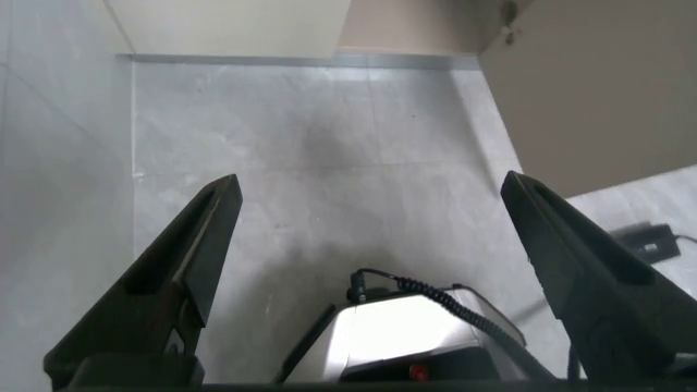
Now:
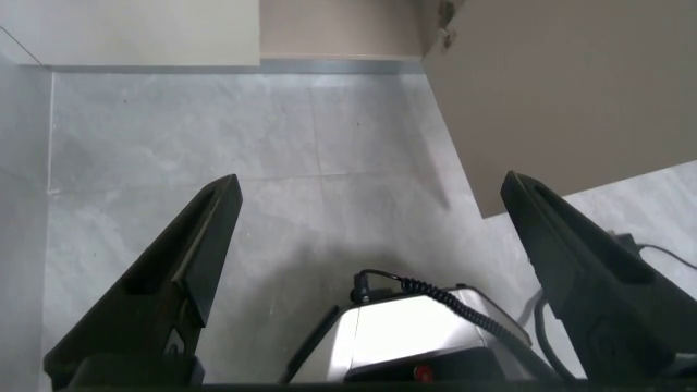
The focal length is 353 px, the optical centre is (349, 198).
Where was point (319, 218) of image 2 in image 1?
[381, 204]
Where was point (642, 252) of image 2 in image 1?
[676, 242]
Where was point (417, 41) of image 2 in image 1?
[475, 38]
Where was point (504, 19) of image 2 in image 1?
[578, 17]
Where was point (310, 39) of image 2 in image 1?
[380, 34]
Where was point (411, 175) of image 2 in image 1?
[463, 166]
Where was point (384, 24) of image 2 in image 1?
[445, 21]
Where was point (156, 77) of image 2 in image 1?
[227, 68]
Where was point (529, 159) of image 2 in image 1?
[597, 148]
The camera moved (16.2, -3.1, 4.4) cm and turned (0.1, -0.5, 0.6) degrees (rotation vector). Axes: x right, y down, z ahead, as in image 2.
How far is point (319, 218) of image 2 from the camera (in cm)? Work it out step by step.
Same point in image 1: (381, 204)
Lens distortion: small
With the camera's turn undone = (381, 204) rotated by (-0.1, 0.5, -0.6) degrees = (384, 204)
Shift in x = 384 − 319 = 65 px
Pixels from centre = 384 − 349 = 35 px
Depth = (focal length × move right − pixels from centre × move ahead) / shift = (353 × 16.2 − 35 × 4.4) / 65 = (5718.6 − 154) / 65 = 5564.6 / 65 = 85.6 cm
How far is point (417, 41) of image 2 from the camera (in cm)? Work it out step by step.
Same point in image 1: (475, 38)
Lens distortion: small
With the camera's turn undone = (475, 38) rotated by (-0.1, 0.5, -0.6) degrees = (477, 37)
Shift in x = 477 − 417 = 60 px
Pixels from centre = 477 − 349 = 128 px
Depth = (focal length × move right − pixels from centre × move ahead) / shift = (353 × 16.2 − 128 × 4.4) / 60 = (5718.6 − 563.2) / 60 = 5155.4 / 60 = 85.9 cm
